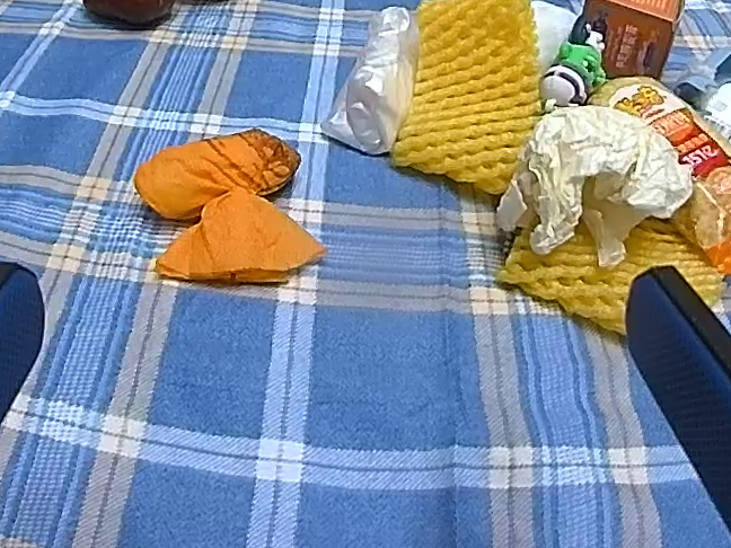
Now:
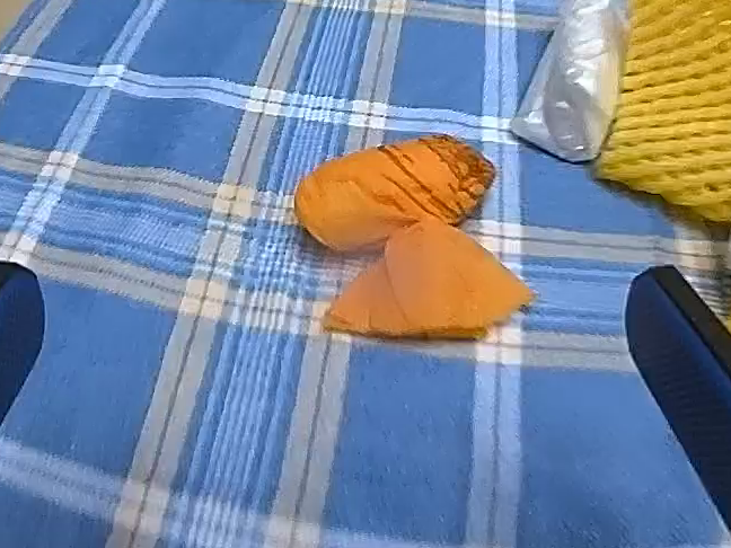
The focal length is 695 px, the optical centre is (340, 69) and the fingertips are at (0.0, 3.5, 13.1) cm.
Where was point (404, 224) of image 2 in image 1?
[217, 193]
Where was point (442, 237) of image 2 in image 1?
[247, 202]
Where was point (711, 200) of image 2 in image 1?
[487, 175]
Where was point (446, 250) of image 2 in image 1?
[249, 212]
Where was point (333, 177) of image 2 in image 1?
[162, 159]
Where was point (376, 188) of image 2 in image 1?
[195, 166]
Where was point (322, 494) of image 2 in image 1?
[147, 398]
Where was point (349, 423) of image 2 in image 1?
[170, 345]
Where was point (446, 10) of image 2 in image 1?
[280, 45]
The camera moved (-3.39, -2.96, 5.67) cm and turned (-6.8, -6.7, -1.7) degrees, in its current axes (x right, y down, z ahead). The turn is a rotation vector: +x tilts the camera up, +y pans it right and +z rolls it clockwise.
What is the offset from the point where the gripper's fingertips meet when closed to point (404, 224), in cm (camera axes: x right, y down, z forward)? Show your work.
Same point in image 1: (217, 193)
Lens distortion: small
Without the rotation = (217, 193) rotated by (6.8, 6.7, 1.7) degrees = (298, 106)
Parallax in y = 106 − 224 = -118 px
Pixels from centre = 106 − 69 = 37 px
Depth = (focal length × move down − pixels from centre × move ahead) / parallax = (695 × (-2.96) − 37 × 5.67) / (-118) = (-2057.2 − 209.79) / (-118) = -2266.99 / (-118) = 19.2 cm
Right of the camera = (x − centre x) × depth / focal length = (404 − 340) × 19.2 / 695 = 1.8 cm
Down from the camera = (y − centre y) × depth / focal length = (224 − 69) × 19.2 / 695 = 4.3 cm
From the fingertips = (right, down, depth) − fingertips = (1.8, 4.3, 19.2) − (0.0, 3.5, 13.1) = (1.8, 0.8, 6.1) cm
Between the fingers? no
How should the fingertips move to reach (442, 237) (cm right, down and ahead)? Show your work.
Same point in image 1: (247, 202)
Lens distortion: small
Without the rotation = (247, 202) rotated by (6.8, 6.7, 1.7) degrees = (327, 116)
Parallax in y = 116 − 237 = -121 px
Pixels from centre = 116 − 69 = 47 px
Depth = (focal length × move down − pixels from centre × move ahead) / parallax = (695 × (-2.96) − 47 × 5.67) / (-121) = (-2057.2 − 266.49) / (-121) = -2323.69 / (-121) = 19.2 cm
Right of the camera = (x − centre x) × depth / focal length = (442 − 340) × 19.2 / 695 = 2.8 cm
Down from the camera = (y − centre y) × depth / focal length = (237 − 69) × 19.2 / 695 = 4.6 cm
From the fingertips = (right, down, depth) − fingertips = (2.8, 4.6, 19.2) − (0.0, 3.5, 13.1) = (2.8, 1.1, 6.1) cm
Between the fingers? no
